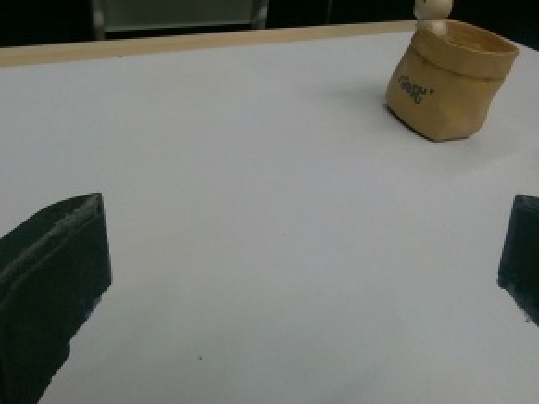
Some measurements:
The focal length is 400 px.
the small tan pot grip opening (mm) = 76
